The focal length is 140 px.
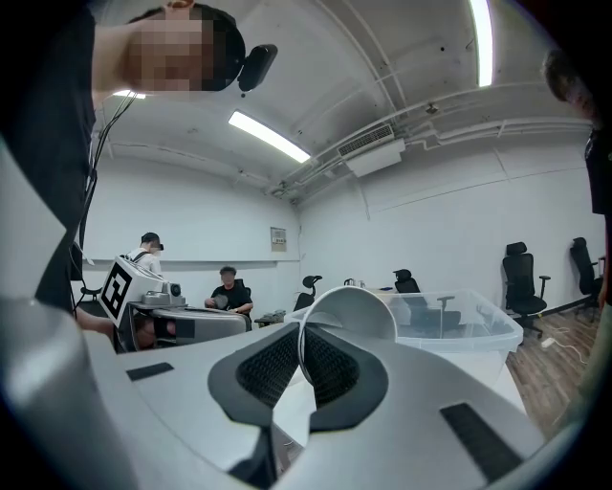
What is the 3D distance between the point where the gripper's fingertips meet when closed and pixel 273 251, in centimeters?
314.6

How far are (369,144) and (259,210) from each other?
2424mm

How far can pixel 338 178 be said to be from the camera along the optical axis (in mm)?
3002

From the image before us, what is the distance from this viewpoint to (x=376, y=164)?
223.6 centimetres

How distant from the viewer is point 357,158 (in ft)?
6.94

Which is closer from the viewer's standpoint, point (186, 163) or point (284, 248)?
point (186, 163)

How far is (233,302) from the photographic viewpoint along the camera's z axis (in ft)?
5.97

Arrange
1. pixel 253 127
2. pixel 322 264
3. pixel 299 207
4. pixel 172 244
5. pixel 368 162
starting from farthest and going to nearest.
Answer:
pixel 299 207 → pixel 322 264 → pixel 368 162 → pixel 172 244 → pixel 253 127

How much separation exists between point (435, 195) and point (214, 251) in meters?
3.87

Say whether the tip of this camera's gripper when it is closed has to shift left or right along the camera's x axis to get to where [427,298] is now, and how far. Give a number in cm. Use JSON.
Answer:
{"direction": "right", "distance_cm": 54.7}

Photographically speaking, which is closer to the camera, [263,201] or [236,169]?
[236,169]

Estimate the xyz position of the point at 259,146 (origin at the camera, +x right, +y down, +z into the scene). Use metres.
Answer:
(-0.801, -1.827, 2.183)

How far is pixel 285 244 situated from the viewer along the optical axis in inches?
136.50

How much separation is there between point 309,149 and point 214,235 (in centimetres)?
239.4

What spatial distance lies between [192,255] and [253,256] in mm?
1127

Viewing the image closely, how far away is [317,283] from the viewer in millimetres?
3380

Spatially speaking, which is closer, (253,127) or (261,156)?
(253,127)

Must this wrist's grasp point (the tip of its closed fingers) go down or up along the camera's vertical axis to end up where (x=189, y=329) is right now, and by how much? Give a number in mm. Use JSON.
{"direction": "down", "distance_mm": 28}

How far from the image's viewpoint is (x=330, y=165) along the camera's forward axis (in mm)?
2603

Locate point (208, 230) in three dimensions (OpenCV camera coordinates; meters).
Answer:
(-1.602, -0.331, 2.148)

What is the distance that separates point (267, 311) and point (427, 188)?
3895 millimetres

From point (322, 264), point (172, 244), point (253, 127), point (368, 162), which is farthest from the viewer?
point (322, 264)

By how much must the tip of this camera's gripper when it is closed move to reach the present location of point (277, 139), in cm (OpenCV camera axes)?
(-35.4, -153.3, 153.3)

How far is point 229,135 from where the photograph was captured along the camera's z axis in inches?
71.21

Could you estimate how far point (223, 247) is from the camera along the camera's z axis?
2.31m

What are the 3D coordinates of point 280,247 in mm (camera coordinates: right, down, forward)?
(-565, -59, 3341)

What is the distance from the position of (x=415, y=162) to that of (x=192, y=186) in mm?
4004
